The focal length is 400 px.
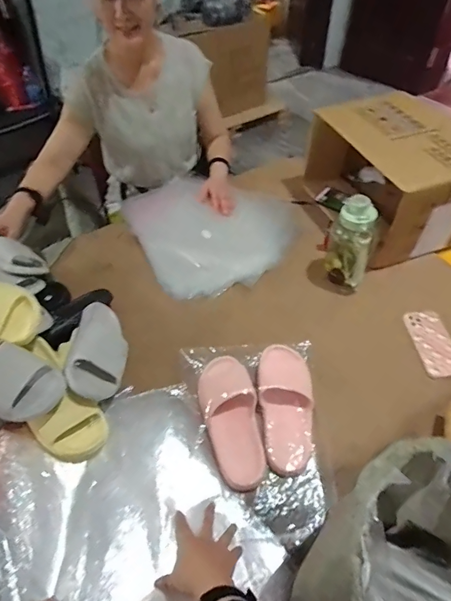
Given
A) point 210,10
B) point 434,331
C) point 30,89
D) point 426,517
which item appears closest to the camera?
point 426,517

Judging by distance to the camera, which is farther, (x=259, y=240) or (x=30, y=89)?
(x=30, y=89)

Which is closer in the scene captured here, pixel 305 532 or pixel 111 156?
pixel 305 532

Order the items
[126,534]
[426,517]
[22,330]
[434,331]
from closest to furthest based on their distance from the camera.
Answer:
[426,517] → [126,534] → [22,330] → [434,331]

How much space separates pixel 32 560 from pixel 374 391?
846 mm

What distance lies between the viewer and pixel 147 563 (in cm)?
60.1

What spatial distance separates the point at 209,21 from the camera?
2174mm

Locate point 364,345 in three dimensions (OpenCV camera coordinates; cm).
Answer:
(37.1, 12.1, 106.4)

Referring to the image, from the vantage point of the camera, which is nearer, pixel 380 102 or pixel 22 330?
pixel 22 330

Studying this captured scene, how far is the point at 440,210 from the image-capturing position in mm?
895

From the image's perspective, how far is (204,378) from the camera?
0.808m

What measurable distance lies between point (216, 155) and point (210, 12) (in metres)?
1.445

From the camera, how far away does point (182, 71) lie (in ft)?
3.552

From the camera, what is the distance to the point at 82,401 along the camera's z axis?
0.688 meters

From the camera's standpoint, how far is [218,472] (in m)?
0.700

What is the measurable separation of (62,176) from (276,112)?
1.880 m

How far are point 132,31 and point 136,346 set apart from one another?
0.782 metres

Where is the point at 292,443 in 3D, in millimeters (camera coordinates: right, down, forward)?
(116, 249, 696)

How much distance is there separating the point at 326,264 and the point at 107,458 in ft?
2.098

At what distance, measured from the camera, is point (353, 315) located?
104.4 cm

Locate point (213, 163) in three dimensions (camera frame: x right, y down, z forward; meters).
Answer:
(-0.038, -0.431, 1.260)

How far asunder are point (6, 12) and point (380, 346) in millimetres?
2183

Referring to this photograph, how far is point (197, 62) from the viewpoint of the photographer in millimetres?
1088
